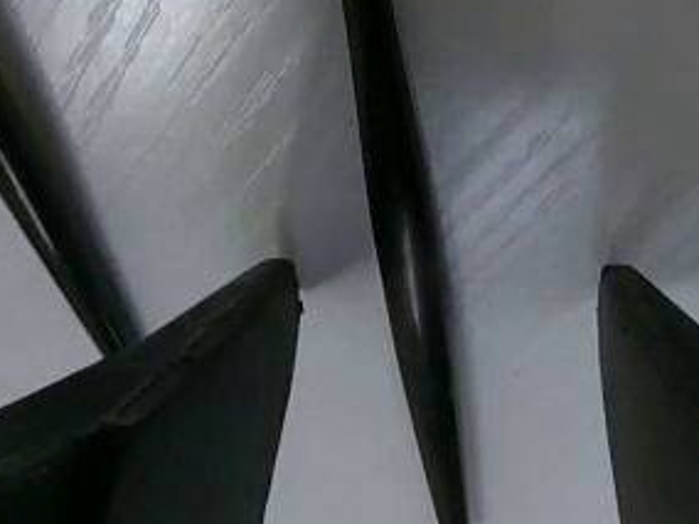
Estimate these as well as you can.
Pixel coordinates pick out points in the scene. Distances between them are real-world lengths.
(1) Judging from the image, how far is the point at 35,62 from the point at 651,456?
Solution: 9.2 centimeters
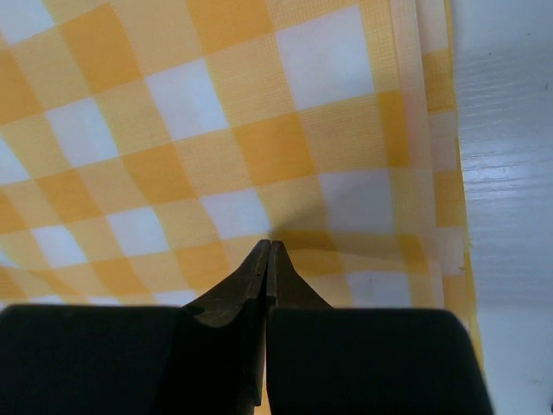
(2) Judging from the image, how far is the point at 97,124 from the point at 224,165?
Solution: 5.6 centimeters
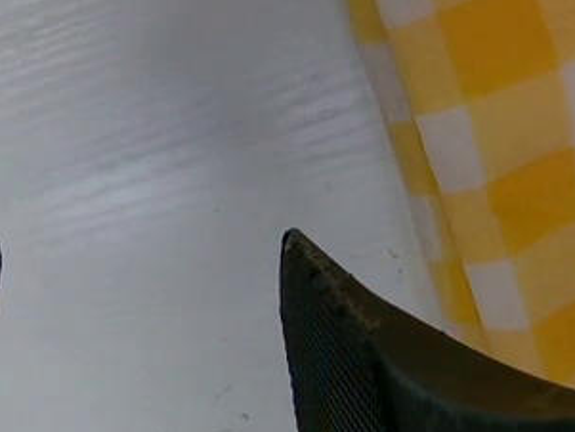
(3) Judging from the image, how far is the point at 6,291 from the point at 249,381?
Solution: 9.2 centimeters
